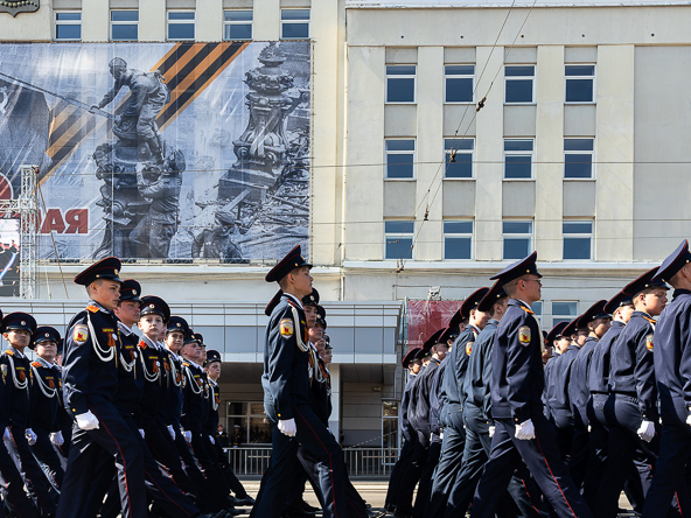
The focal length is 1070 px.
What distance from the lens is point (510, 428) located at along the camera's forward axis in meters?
7.80

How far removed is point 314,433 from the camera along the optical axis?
789 cm

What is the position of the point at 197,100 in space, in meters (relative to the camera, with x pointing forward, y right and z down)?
(37.58, -5.22, -5.59)

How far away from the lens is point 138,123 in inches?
1476

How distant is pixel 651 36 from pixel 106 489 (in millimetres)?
33341

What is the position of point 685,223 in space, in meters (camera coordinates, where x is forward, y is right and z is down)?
(37.38, 11.66, -1.21)

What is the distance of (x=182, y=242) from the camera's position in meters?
37.5

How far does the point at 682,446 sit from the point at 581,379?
215 centimetres

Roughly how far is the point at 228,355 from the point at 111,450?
2187cm

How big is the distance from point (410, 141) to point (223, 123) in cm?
662

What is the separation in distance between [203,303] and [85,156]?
10516 mm

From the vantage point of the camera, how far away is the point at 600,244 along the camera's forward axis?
122 feet

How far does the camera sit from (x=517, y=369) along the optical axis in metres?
7.83

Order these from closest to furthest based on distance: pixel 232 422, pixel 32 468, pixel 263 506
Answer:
pixel 263 506 < pixel 32 468 < pixel 232 422

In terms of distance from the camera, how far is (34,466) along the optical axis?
32.2 ft

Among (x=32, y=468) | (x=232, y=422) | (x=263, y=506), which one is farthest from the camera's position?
(x=232, y=422)

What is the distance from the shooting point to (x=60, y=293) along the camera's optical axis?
1465 inches

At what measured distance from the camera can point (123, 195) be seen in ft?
123

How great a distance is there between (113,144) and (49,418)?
28.0 m

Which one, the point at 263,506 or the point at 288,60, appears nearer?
the point at 263,506

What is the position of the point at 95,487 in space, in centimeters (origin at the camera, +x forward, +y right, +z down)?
(783, -187, 170)

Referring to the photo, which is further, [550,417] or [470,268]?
[470,268]
